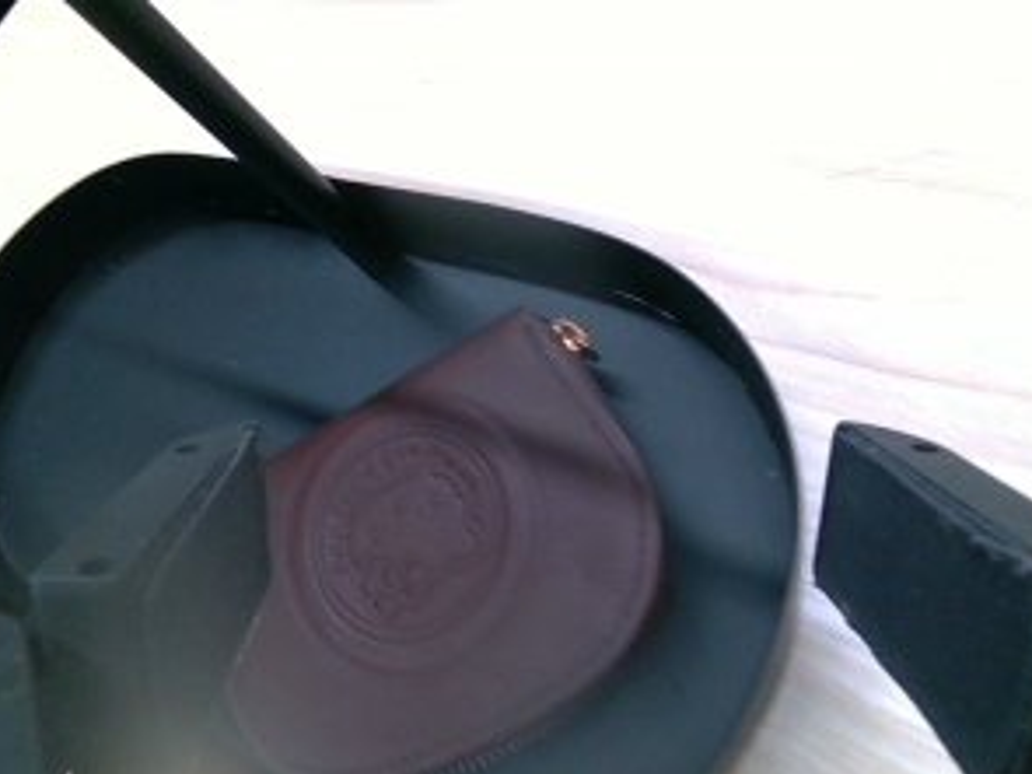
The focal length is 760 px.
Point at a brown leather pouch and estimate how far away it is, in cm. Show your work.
Pixel: (463, 569)
Opposite edges: (230, 698), (635, 448)
Size in the image = √((635 − 230)² + (698 − 448)²) = 476 px
Physical size ≈ 10.6 cm
Depth = focal length × physical size ÷ size in the image = 760 × 10.6 ÷ 476 = 16.9 cm
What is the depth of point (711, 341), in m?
0.179
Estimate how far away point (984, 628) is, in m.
0.070
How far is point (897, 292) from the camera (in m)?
0.176
